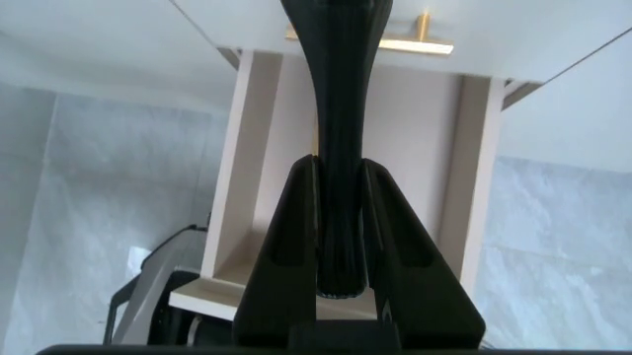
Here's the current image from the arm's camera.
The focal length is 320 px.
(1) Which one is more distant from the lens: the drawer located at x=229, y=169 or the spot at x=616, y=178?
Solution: spot at x=616, y=178
